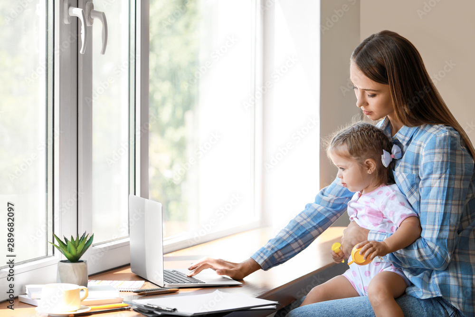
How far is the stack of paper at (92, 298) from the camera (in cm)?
266.8
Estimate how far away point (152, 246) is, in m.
2.83
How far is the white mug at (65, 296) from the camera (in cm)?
256.7
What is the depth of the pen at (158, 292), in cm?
273.6
